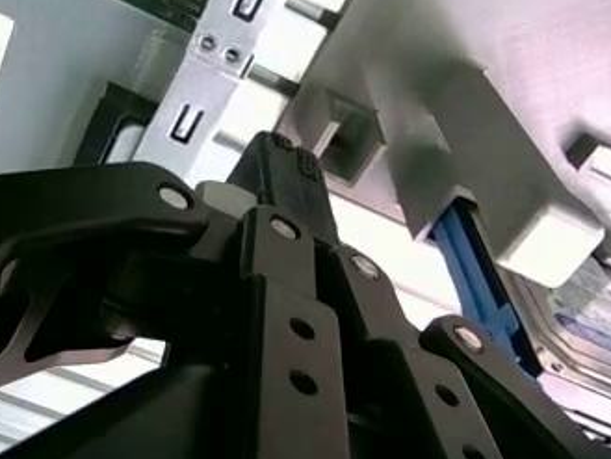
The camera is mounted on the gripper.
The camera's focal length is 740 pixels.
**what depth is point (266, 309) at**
That's 94 millimeters.

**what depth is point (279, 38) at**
That's 359 millimeters.

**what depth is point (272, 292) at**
That's 99 millimeters.

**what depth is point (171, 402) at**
That's 82 millimeters.

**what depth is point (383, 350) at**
That's 105 millimeters.

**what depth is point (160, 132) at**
That's 195 millimeters.

